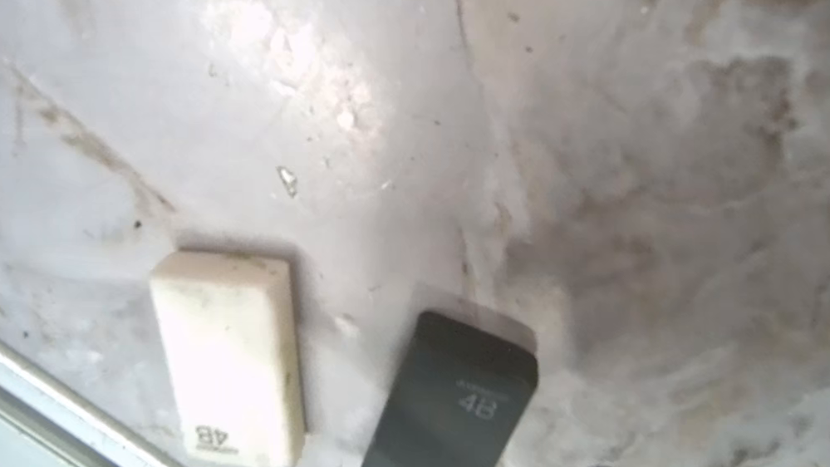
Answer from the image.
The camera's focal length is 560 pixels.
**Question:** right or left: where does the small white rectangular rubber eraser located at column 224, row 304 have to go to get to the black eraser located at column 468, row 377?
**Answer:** right

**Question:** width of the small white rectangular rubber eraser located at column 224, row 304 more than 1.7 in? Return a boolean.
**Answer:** False

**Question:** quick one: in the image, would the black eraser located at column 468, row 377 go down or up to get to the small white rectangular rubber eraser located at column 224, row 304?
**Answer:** up

